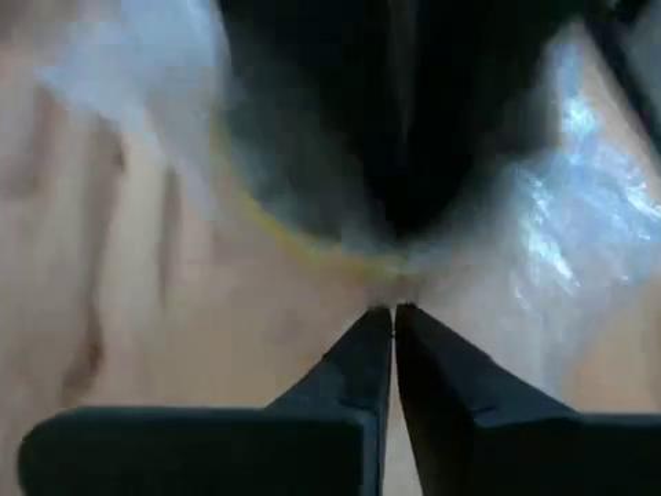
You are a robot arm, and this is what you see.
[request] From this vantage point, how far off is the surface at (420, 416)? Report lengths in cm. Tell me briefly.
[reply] 7cm, roughly.
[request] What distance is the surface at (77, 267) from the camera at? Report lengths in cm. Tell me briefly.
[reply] The camera is 24cm from the surface at (77, 267).
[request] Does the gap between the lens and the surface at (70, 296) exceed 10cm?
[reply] Yes
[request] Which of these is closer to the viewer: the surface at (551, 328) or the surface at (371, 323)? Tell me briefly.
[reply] The surface at (371, 323) is closest.
